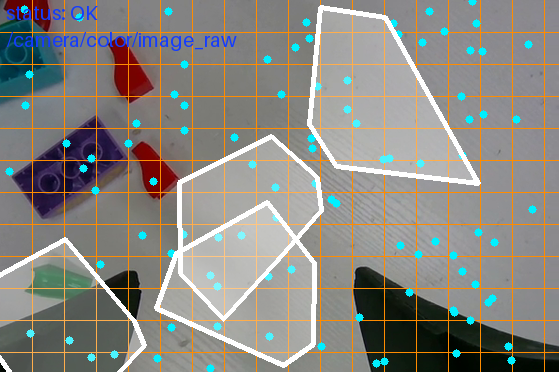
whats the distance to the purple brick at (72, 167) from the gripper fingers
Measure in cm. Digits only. 14.6
